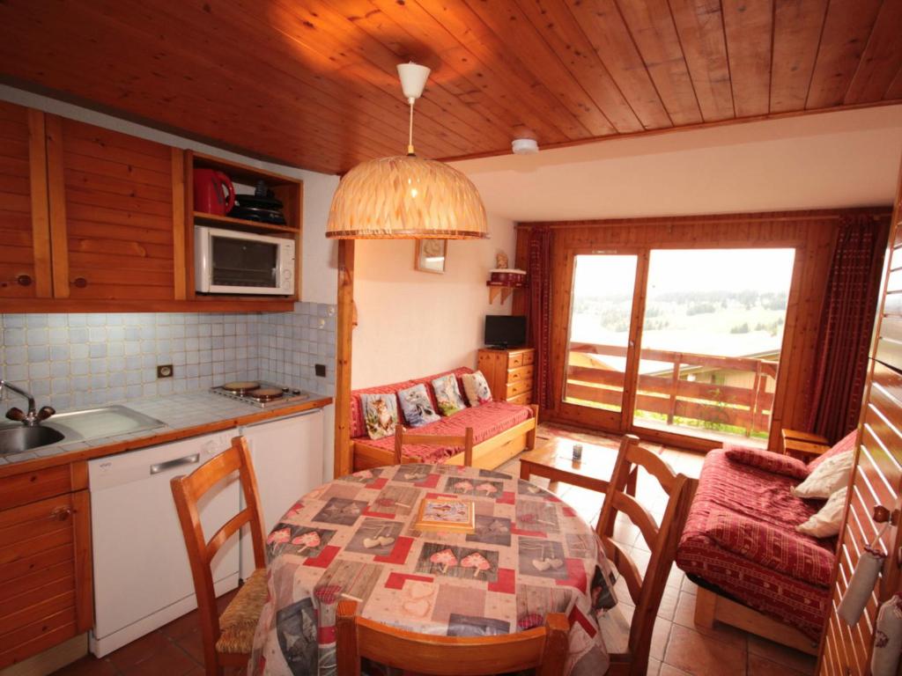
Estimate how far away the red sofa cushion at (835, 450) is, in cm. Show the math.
Edges: (809, 470), (857, 433)
Actual size ≈ 38.5 cm
Size in the image = √((857 − 809)² + (470 − 433)²) = 61 px
Focal length ≈ 450 px
Distance from the camera = focal length × actual size / size in the image = 450 × 38.5 / 61 = 284.0 cm
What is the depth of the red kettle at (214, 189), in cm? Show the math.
Edges: (214, 169), (214, 215)
Actual size ≈ 23.6 cm
Size in the image = 215 − 169 = 46 px
Distance from the camera = focal length × actual size / size in the image = 450 × 23.6 / 46 = 230.9 cm
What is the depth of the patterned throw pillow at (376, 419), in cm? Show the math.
Edges: (378, 393), (378, 439)
Actual size ≈ 34.5 cm
Size in the image = 439 − 393 = 46 px
Distance from the camera = focal length × actual size / size in the image = 450 × 34.5 / 46 = 337.5 cm
